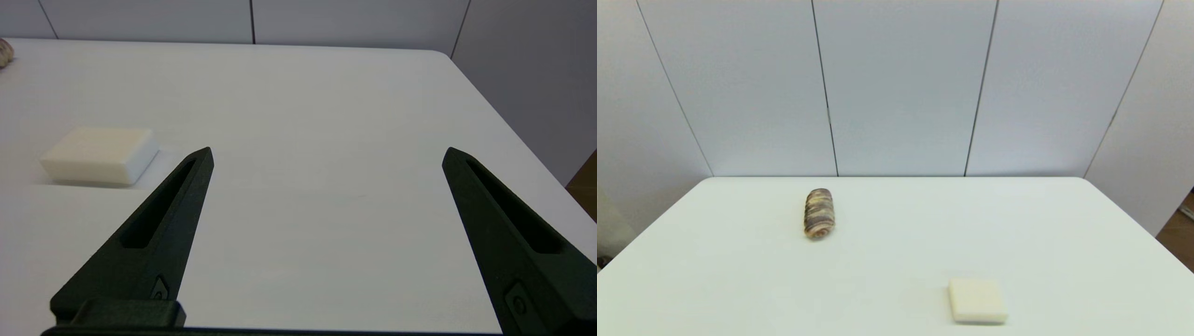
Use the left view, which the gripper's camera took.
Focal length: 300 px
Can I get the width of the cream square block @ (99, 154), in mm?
Around 66 mm across.
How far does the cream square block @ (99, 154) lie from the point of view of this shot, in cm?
31.3 cm from the camera.
